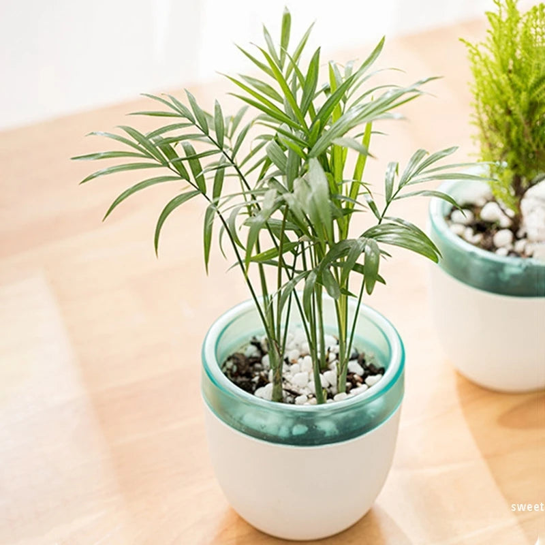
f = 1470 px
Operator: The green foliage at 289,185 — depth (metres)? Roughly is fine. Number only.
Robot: 0.79
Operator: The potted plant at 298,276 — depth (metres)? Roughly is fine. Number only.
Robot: 0.82
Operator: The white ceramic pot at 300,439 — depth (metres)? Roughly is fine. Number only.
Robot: 0.87
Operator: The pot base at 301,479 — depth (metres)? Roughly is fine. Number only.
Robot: 0.89
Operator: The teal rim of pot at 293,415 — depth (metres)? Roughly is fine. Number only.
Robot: 0.86
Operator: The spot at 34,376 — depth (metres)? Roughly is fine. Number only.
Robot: 1.09
